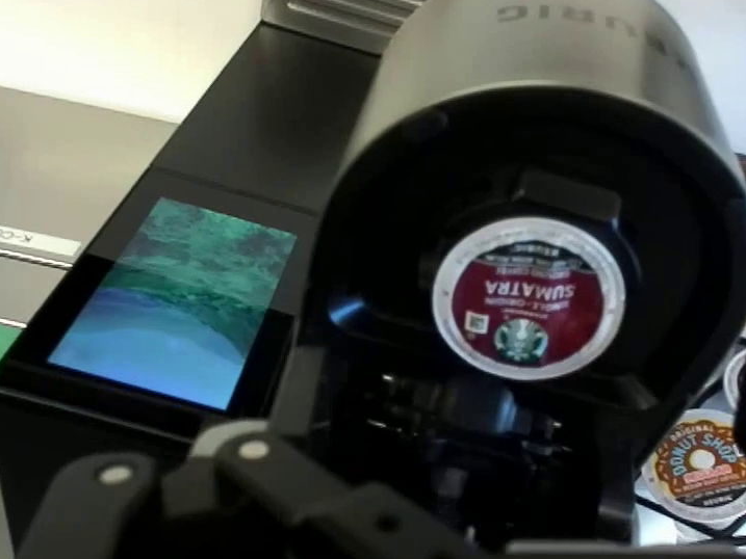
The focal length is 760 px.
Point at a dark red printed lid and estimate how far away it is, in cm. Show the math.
Position in the image: (531, 288)
Edges: (433, 298), (624, 298)
Size in the image = 624 − 433 = 191 px
Actual size ≈ 4.8 cm
Distance = focal length × actual size / size in the image = 760 × 4.8 / 191 = 19.1 cm
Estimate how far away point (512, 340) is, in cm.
20.3
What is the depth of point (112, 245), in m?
0.274
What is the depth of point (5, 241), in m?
0.411
